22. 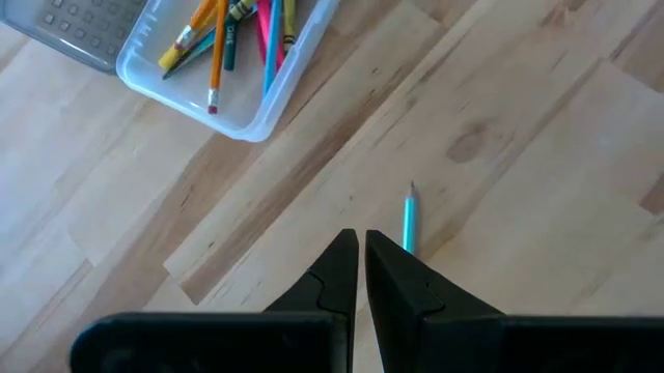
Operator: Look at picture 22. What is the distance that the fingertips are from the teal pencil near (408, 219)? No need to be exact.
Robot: Looks like 125 mm.
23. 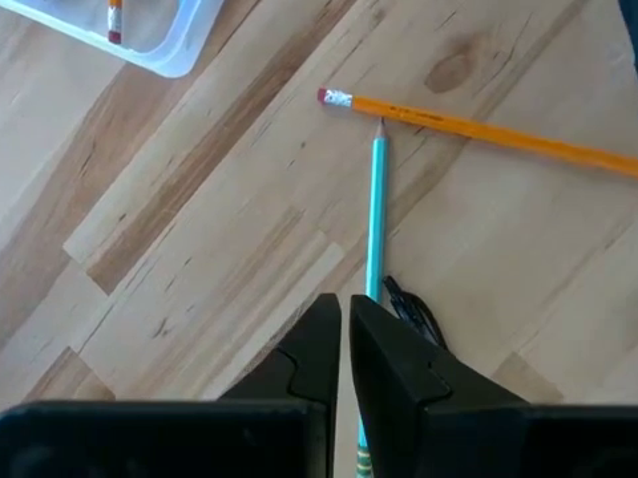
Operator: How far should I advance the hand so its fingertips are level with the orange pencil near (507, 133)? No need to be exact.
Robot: Around 125 mm forward.
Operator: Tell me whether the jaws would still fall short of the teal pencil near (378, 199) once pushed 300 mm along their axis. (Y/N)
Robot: N
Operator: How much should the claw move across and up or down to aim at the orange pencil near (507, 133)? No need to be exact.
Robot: 88 mm to the right and 34 mm up should do it.
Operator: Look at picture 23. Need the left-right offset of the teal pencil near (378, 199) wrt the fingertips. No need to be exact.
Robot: Close to 25 mm to the right.
